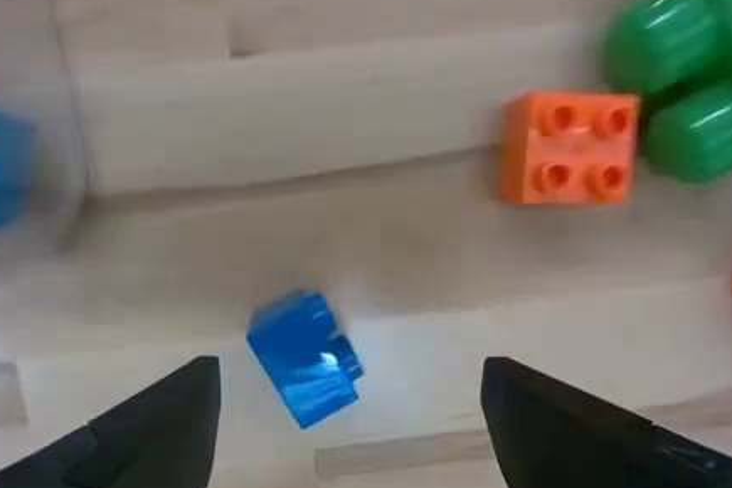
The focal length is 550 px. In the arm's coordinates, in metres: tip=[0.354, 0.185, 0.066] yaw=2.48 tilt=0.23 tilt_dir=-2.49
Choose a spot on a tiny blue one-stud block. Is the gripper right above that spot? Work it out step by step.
Tiny blue one-stud block: pixel (302, 345)
Where the gripper would land: (331, 329)
Gap right in the image ≈ -0.009 m
Gap up in the image ≈ -0.005 m
Image right, in the arm's axes = (cos(yaw), sin(yaw)) = (cos(2.48), sin(2.48)) = (-0.789, 0.614)
Image up, in the arm's axes = (-sin(yaw), cos(yaw)) = (-0.614, -0.789)
Move = gap right · image right + gap up · image up = -0.009 · (-0.789, 0.614) + (-0.005) · (-0.614, -0.789) = (0.010, -0.002) m
New position = tip + move = (0.354, 0.185) + (0.010, -0.002) = (0.364, 0.183) m
Distance to move = √(0.010² + (-0.002)²) = 0.010 m
Lined up (within 0.02 m)? 0.010 < 0.02, so yes
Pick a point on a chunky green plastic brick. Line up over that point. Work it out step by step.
Chunky green plastic brick: pixel (716, 44)
Where the gripper would land: (331, 329)
Gap right in the image ≈ 0.104 m
Gap up in the image ≈ 0.078 m
Image right, in the arm's axes = (cos(yaw), sin(yaw)) = (cos(2.48), sin(2.48)) = (-0.789, 0.614)
Image up, in the arm's axes = (-sin(yaw), cos(yaw)) = (-0.614, -0.789)
Move = gap right · image right + gap up · image up = 0.104 · (-0.789, 0.614) + 0.078 · (-0.614, -0.789) = (-0.130, 0.002) m
New position = tip + move = (0.354, 0.185) + (-0.130, 0.002) = (0.224, 0.187) m
Distance to move = √((-0.130)² + 0.002²) = 0.130 m
Lined up already (within 0.02 m)? 0.130 ≥ 0.02, so no
